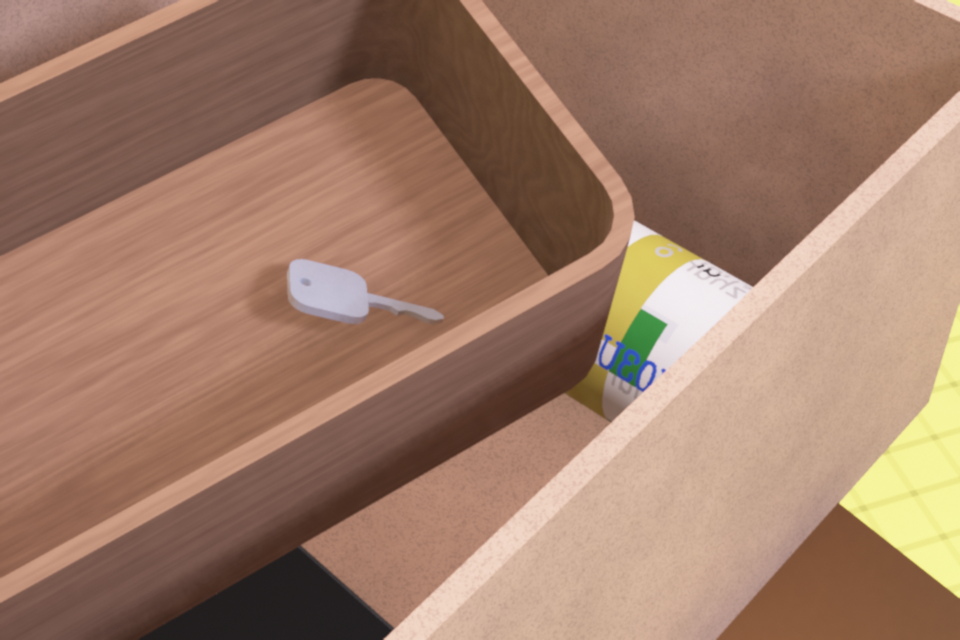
Question: Has the key at (343,295) got more than 90cm of space between it and the camera? Answer yes or no.
Answer: No.

Question: please estimate depth for pixel (634,614)
No need to be exact.
Answer: 52cm.

Question: the depth at pixel (488,131)? No need to be exact.
Answer: 57cm.

Question: Find the depth of pixel (490,469). No need to be exact.
Answer: 65cm.

Question: What's the range from the camera to pixel (694,249)? No need to be exact.
Answer: 71cm.

